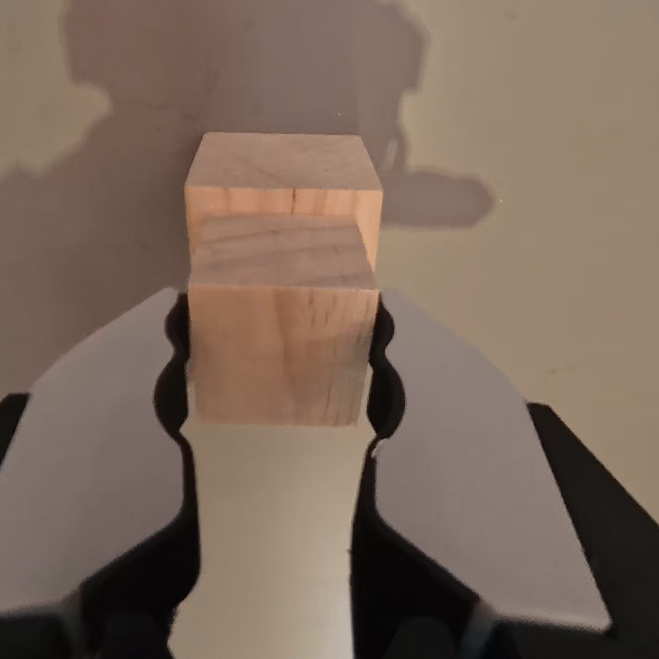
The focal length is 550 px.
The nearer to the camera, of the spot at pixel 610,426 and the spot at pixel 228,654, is the spot at pixel 610,426.
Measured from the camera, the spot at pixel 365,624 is 298 millimeters away.
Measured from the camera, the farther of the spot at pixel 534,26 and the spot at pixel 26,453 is the spot at pixel 534,26.
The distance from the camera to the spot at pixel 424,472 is 80 millimeters.
